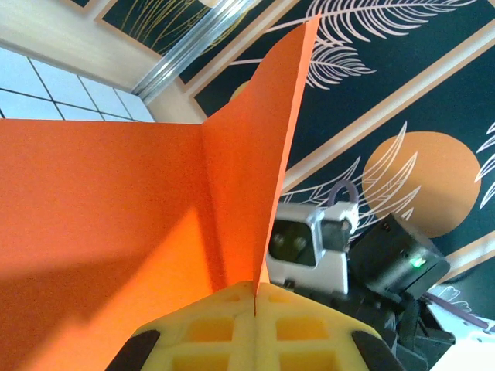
Distance from the claw tips to the green indicator light is estimated at 211 millimeters.
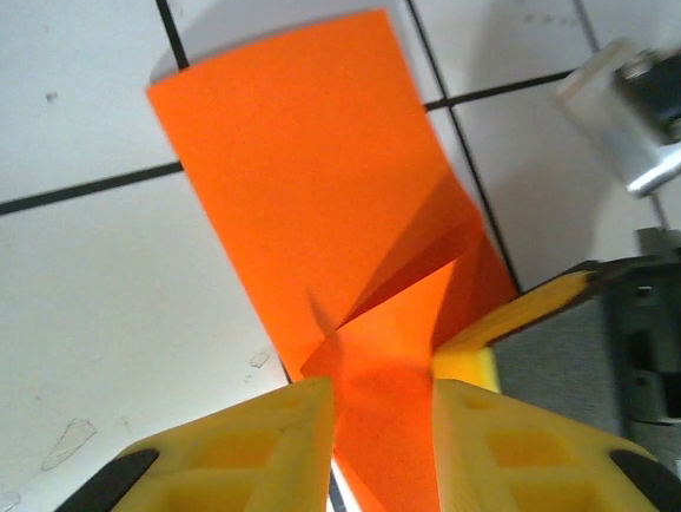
Distance from the claw tips to the orange paper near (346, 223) is estimated at 89 millimeters.
